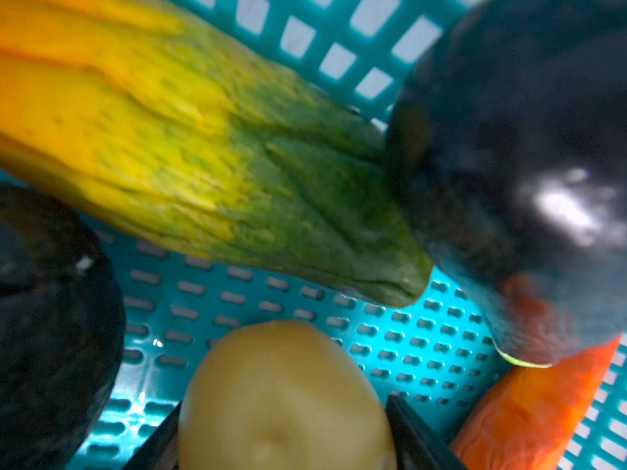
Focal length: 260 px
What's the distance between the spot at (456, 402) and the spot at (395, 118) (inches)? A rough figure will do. Just about 6 in.
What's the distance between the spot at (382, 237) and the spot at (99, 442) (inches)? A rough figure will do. Just about 5 in.
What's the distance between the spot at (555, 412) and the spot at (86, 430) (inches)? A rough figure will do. Just about 7 in.
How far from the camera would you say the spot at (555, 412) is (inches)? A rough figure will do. The camera is 5 in from the spot at (555, 412).
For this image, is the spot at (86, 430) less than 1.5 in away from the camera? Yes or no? No.
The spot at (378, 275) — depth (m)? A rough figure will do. 0.07 m or so.
